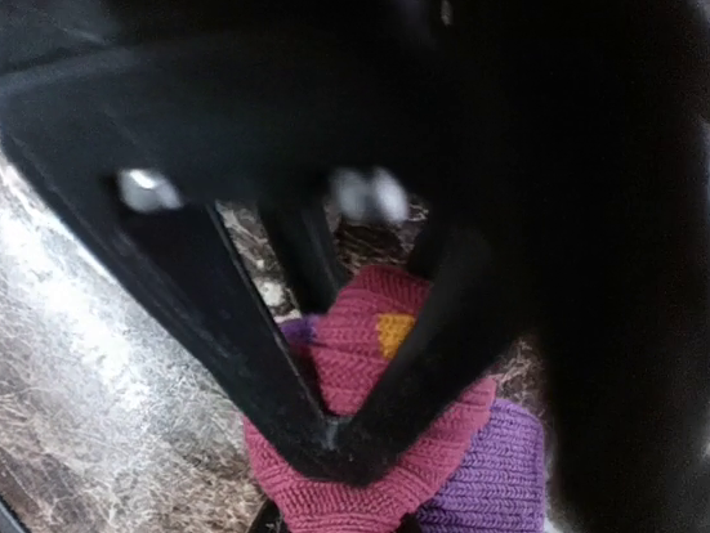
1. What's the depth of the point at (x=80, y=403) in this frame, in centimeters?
8.6 centimeters.
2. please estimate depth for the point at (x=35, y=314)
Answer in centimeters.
Depth: 8.3 centimeters.
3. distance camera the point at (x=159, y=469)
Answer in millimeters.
Around 91 millimeters.
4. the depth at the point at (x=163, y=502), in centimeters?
The point at (x=163, y=502) sits about 9.2 centimeters away.
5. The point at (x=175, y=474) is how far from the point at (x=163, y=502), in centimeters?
My estimate is 1.0 centimeters.
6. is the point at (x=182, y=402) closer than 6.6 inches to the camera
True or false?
True
